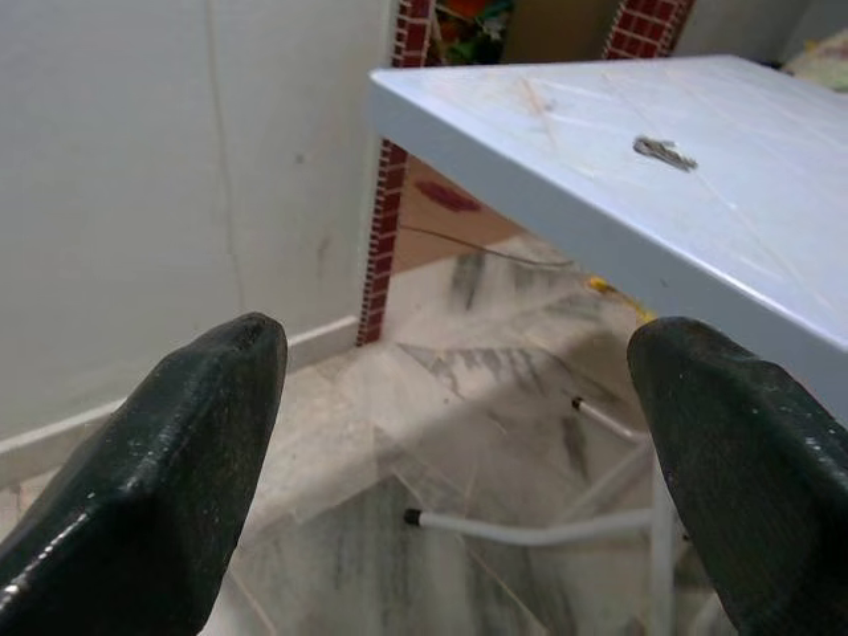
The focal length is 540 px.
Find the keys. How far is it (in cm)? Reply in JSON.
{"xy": [663, 151], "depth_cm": 41.9}
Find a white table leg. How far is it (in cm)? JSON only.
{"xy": [530, 531], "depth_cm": 80.0}
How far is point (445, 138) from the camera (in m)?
0.40
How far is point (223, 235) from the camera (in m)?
0.85
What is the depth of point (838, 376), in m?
0.25
